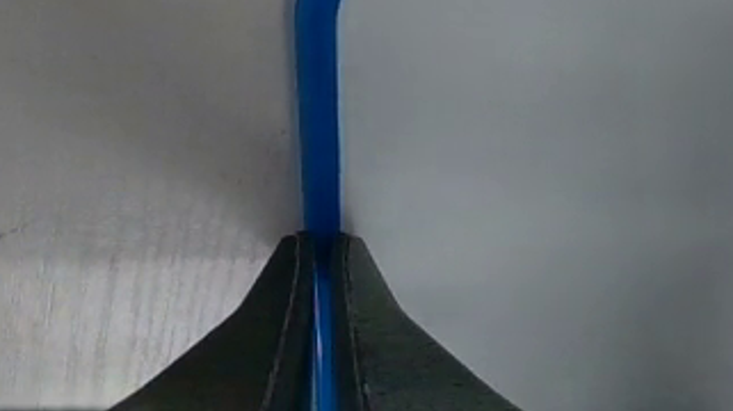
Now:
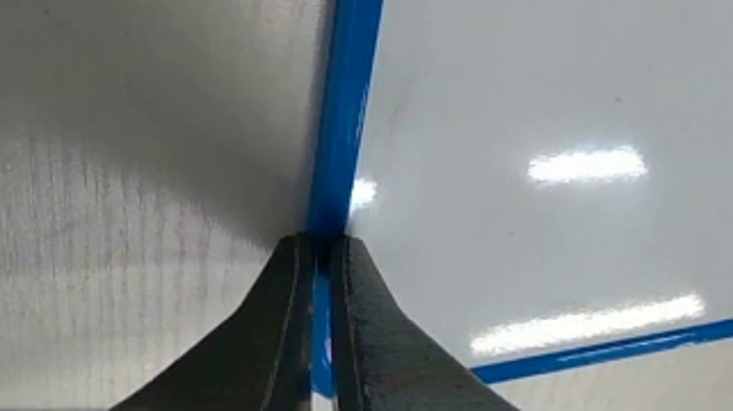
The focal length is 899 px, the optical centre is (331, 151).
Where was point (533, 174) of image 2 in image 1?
out of view
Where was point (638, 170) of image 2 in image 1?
out of view
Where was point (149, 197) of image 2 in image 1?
out of view
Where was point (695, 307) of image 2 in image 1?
out of view
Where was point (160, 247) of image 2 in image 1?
out of view
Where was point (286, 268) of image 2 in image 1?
on the gripper
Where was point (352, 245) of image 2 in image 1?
on the gripper
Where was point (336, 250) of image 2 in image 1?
on the gripper
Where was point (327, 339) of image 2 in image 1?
on the gripper
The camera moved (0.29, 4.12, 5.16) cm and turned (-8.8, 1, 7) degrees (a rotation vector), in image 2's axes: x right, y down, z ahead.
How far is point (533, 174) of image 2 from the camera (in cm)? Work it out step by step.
In image 1: out of view, so can't triangulate
Estimated depth ≈ 15.7 cm
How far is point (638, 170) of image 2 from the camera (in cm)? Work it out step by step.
In image 1: out of view, so can't triangulate
Estimated depth ≈ 16.4 cm
